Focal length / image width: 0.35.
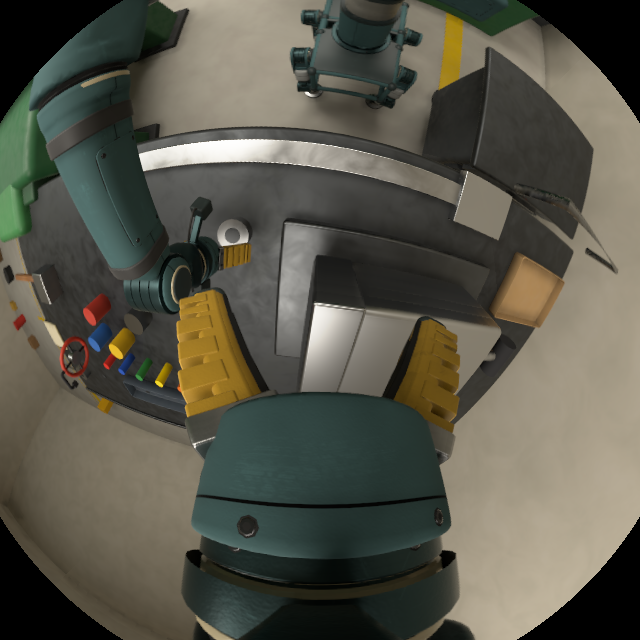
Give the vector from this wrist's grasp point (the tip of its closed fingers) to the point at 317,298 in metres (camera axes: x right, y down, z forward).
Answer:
(-0.004, -0.028, 0.121)

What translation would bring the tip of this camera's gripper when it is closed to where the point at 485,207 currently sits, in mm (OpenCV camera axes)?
(363, -252, 243)

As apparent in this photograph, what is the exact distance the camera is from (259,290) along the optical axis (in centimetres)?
52.9

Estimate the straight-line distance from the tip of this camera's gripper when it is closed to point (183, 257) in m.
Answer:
0.207

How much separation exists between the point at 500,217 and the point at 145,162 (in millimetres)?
813

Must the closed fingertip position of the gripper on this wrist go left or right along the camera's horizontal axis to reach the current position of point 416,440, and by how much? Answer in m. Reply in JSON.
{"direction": "right", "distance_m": 0.020}

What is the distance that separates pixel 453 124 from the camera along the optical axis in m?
0.543

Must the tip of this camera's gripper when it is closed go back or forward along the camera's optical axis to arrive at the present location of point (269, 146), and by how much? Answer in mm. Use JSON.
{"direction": "forward", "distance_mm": 206}

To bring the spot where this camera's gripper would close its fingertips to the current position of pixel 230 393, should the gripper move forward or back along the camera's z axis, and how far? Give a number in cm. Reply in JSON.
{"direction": "back", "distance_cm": 5.9}

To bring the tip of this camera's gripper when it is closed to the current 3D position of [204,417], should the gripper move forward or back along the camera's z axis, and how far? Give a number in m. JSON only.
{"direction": "back", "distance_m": 0.069}

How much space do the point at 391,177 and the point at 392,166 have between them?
23 mm

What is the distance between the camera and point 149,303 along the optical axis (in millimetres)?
192

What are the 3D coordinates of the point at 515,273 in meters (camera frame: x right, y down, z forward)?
(0.524, -0.125, 0.439)

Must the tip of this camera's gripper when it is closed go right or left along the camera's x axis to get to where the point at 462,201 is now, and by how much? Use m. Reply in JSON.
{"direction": "right", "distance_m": 0.296}

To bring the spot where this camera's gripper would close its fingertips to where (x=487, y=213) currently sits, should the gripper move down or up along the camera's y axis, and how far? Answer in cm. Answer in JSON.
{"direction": "up", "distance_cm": 24.2}

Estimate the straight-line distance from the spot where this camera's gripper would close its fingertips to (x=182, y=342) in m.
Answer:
0.069

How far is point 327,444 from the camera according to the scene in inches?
1.41

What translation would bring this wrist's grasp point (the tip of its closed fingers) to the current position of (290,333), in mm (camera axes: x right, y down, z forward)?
(-74, 29, 437)

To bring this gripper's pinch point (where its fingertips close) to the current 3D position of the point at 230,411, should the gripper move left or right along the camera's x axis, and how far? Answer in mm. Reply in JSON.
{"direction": "left", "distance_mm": 23}
